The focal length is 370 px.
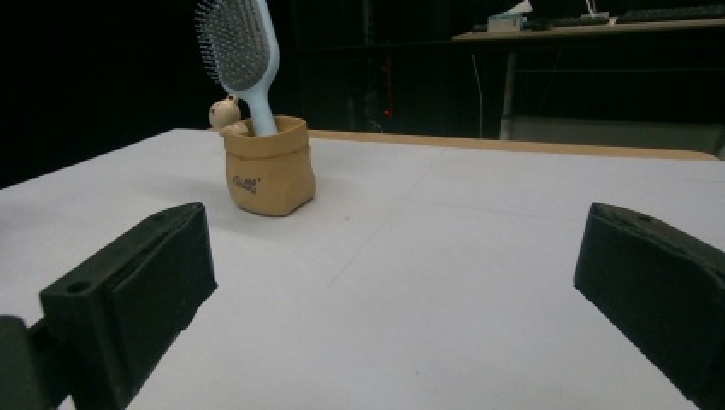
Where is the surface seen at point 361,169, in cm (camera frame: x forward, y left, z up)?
(42.4, 0.0, 4.0)

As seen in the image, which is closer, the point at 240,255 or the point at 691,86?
the point at 240,255

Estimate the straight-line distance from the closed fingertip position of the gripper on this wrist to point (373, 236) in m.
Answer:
0.183

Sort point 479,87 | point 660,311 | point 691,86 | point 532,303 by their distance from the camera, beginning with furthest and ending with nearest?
point 479,87 → point 691,86 → point 532,303 → point 660,311

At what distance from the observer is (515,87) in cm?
155.1

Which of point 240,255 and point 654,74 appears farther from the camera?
point 654,74

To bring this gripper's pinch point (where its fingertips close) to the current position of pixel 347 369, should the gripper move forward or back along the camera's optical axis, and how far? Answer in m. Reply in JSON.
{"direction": "forward", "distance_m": 0.073}

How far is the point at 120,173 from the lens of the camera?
19.37 inches

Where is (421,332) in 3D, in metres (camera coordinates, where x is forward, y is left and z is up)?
(0.203, -0.032, -0.070)

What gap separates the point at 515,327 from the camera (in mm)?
199

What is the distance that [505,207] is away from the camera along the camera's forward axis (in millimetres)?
314

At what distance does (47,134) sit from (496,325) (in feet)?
4.232

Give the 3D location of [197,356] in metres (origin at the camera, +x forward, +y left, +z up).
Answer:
(0.202, 0.090, -0.083)

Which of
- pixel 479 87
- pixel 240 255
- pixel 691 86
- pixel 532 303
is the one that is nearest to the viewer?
pixel 532 303

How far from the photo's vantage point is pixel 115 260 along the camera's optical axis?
0.063 meters

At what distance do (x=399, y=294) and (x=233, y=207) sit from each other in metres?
0.208

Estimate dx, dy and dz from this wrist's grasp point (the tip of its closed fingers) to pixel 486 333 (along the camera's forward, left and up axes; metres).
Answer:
(0.085, -0.057, -0.062)

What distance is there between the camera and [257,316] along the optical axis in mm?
226

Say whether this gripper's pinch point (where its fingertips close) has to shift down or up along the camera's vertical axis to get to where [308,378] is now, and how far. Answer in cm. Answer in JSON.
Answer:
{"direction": "down", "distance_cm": 7.9}

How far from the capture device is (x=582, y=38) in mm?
1032

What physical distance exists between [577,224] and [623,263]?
0.755ft

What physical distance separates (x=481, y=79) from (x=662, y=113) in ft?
2.184

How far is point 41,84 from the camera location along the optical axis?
1.001 meters

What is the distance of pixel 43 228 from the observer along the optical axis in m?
0.362

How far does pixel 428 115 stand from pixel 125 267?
5.830ft

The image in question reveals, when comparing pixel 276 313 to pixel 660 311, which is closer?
pixel 660 311

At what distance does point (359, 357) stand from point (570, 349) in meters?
0.105
